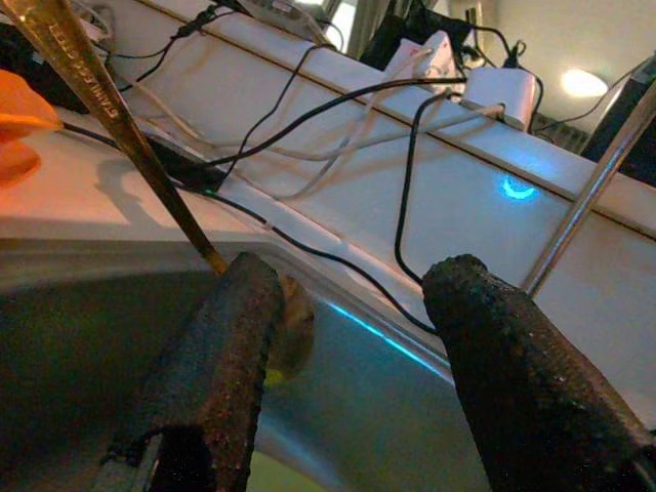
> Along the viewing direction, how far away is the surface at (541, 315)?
74 mm
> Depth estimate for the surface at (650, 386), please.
398 mm
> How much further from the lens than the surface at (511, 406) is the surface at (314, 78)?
446 mm
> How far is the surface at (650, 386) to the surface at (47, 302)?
513 mm
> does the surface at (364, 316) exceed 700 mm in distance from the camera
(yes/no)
no
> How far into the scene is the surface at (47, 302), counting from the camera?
234 mm
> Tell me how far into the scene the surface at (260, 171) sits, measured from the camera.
556 mm
